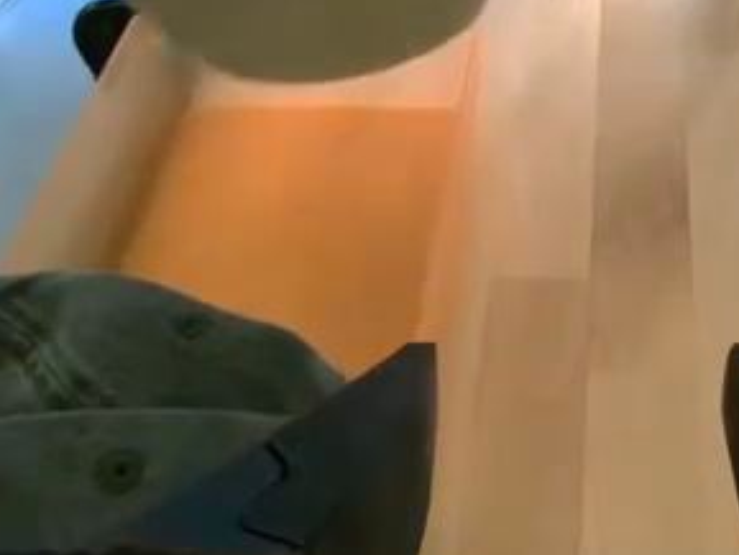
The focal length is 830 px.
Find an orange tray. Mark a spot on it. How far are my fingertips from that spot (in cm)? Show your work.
Where the fingertips would meet: at (572, 382), depth ≈ 11.0 cm
Orange tray: at (285, 190), depth ≈ 43.8 cm
Forward = object depth − fingertip depth = 43.8 − 11.0 = 32.8 cm
Right of the fingertips ≈ -12.2 cm
Down from the fingertips ≈ -4.4 cm
Distance = √(forward² + right² + down²) = √(32.8² + (-12.2)² + (-4.4)²) = 35.3 cm
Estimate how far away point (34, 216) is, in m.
0.361
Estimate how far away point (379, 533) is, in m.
0.075
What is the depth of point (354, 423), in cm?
8.0
